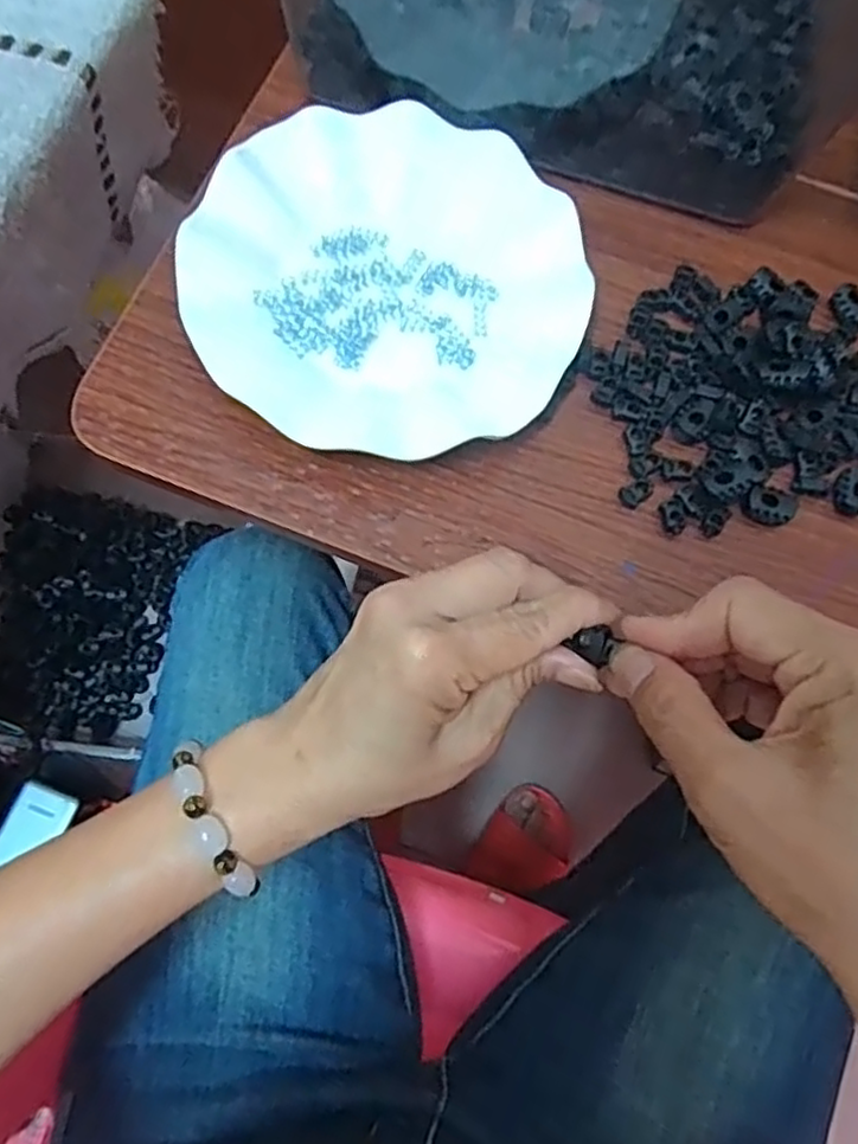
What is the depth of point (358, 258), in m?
0.354
